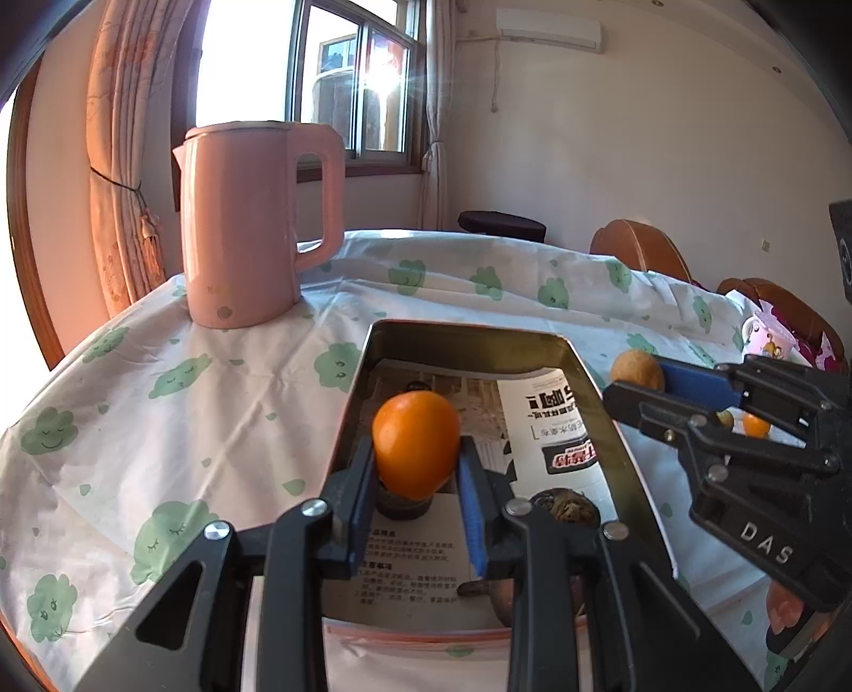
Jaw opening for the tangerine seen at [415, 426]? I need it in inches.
1.2 inches
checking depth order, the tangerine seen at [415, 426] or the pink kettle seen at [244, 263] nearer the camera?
The tangerine
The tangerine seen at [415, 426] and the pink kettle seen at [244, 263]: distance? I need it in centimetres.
27.7 centimetres
